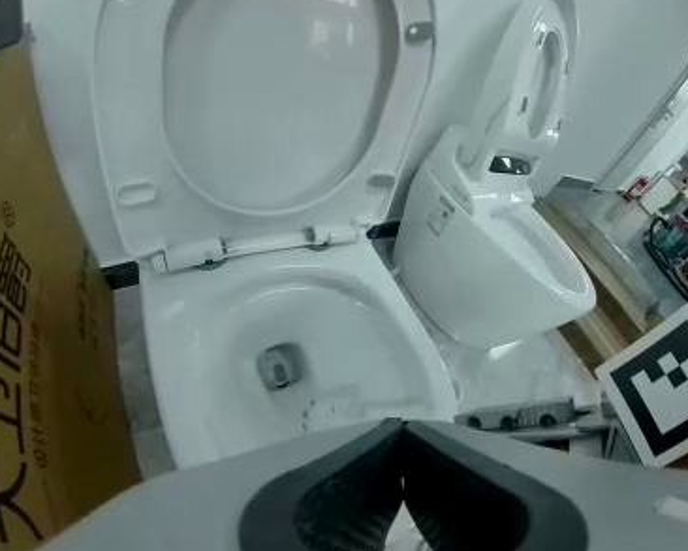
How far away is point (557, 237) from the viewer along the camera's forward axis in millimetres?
767

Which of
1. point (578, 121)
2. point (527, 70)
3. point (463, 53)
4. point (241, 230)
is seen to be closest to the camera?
point (241, 230)

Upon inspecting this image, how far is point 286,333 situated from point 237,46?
0.428 meters

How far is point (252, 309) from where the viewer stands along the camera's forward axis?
1.455ft

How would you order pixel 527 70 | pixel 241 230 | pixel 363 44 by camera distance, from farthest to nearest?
pixel 527 70
pixel 241 230
pixel 363 44

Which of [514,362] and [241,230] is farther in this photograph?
[514,362]

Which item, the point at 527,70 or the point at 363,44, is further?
the point at 527,70

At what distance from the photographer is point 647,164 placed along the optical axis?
229.8 cm

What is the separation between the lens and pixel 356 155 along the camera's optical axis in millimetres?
351

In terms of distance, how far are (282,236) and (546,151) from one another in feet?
2.764

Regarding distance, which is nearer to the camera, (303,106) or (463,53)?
(303,106)

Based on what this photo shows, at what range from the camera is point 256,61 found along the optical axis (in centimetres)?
23.7

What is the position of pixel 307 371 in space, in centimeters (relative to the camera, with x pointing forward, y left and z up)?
(52.8, 7.3, -18.1)

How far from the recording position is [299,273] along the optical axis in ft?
1.448

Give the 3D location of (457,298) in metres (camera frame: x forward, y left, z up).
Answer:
(0.779, -0.329, -0.066)

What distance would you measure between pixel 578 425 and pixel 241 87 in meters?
0.386

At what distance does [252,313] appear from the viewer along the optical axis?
446mm

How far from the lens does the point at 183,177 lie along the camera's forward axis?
270 mm

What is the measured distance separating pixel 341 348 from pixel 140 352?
0.522 meters

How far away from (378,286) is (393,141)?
21.4cm

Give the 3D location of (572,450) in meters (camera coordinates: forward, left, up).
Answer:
(0.118, -0.132, -0.106)

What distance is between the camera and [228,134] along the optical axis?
0.907ft

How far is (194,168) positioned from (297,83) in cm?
13.7
